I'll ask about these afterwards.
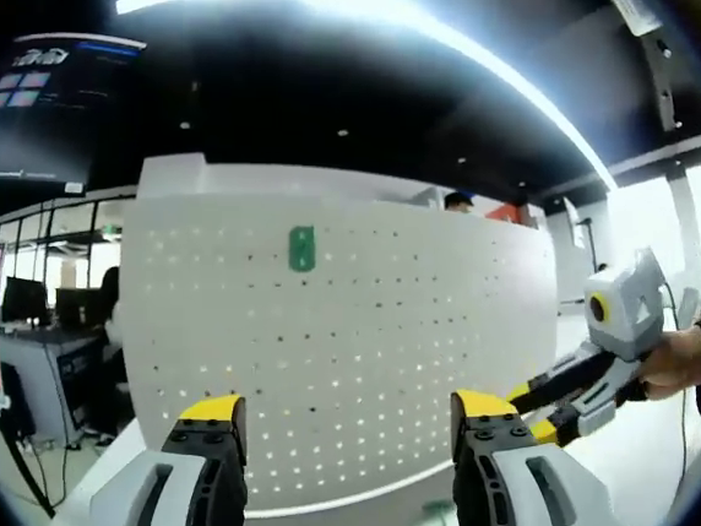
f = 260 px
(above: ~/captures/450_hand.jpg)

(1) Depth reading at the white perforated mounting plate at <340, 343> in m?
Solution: 0.250 m.
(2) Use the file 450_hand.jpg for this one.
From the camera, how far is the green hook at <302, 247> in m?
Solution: 0.249 m.
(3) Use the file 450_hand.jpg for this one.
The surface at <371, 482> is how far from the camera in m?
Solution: 0.238 m.
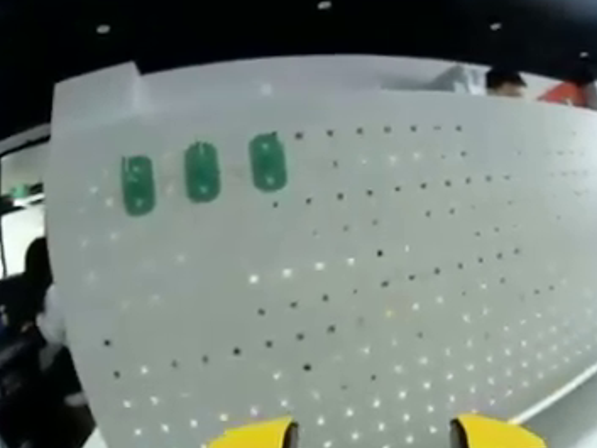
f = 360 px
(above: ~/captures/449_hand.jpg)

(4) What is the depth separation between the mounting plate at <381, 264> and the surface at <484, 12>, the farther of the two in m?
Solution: 2.046 m.
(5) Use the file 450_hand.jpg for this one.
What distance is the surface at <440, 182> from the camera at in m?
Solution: 3.353 m.
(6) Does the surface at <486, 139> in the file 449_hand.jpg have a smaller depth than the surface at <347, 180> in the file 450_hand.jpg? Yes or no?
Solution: Yes.
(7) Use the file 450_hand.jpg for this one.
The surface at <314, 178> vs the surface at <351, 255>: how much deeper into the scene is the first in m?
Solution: 2.594 m.
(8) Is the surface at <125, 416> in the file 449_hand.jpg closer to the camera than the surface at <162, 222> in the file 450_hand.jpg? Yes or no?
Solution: No.
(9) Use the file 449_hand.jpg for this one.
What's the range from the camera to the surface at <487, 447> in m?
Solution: 0.071 m.
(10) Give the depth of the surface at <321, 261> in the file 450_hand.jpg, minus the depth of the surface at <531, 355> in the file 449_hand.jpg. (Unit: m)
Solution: -0.060 m.
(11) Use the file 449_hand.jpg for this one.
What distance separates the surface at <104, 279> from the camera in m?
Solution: 0.245 m.
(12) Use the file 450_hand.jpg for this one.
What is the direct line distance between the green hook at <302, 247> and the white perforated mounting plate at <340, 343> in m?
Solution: 0.102 m.
